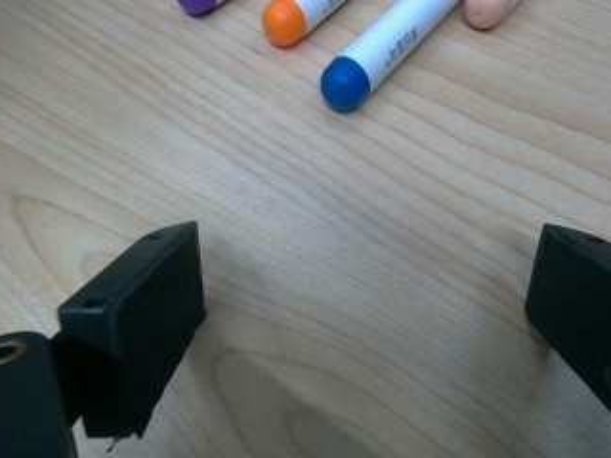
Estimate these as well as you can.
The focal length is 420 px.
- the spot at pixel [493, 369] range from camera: 0.094 meters.
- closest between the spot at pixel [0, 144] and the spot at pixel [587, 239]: The spot at pixel [587, 239].
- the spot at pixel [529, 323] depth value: 0.098 meters.
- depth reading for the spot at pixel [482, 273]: 0.105 meters.
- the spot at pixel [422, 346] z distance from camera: 0.097 meters.
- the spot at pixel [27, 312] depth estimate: 0.106 meters.
